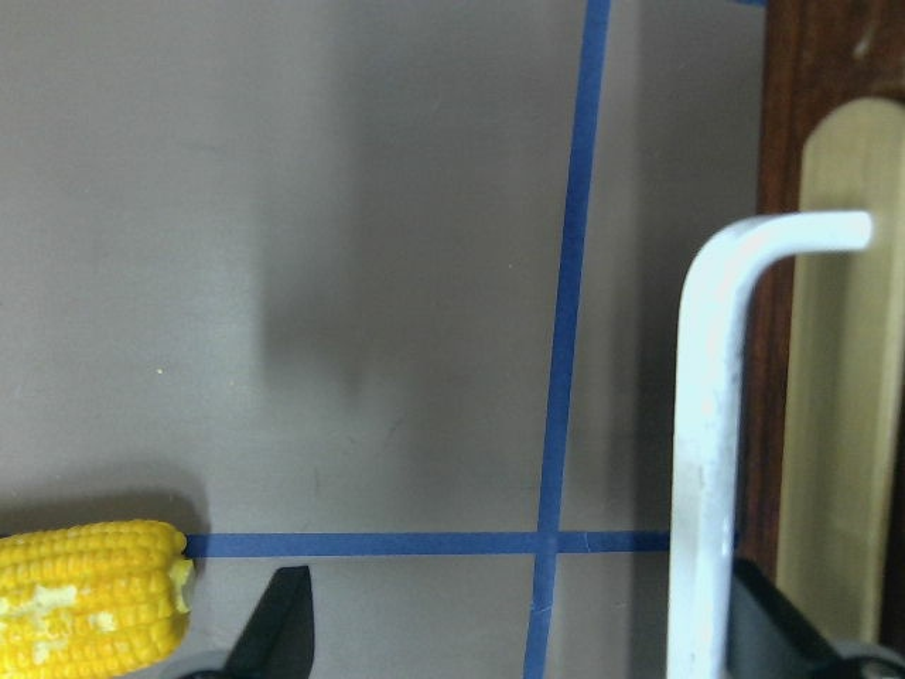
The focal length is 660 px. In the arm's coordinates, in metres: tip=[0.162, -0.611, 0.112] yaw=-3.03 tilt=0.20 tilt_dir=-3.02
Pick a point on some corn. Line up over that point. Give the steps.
Corn: pixel (92, 597)
Going straight down, the gripper lands at: (432, 450)
Error right in the image ≈ -0.119 m
Error up in the image ≈ -0.027 m
Image right, in the arm's axes = (cos(yaw), sin(yaw)) = (cos(-3.03), sin(-3.03)) = (-0.994, -0.111)
Image up, in the arm's axes = (-sin(yaw), cos(yaw)) = (0.111, -0.994)
Move = error right × image right + error up × image up = -0.119 × (-0.994, -0.111) + (-0.027) × (0.111, -0.994) = (0.115, 0.040) m
Target = tip + move = (0.162, -0.611) + (0.115, 0.040) = (0.277, -0.571) m
Distance to move = √(0.115² + 0.040²) = 0.122 m
Lined up before moving (within 0.02 m)? 0.122 ≥ 0.02, so no
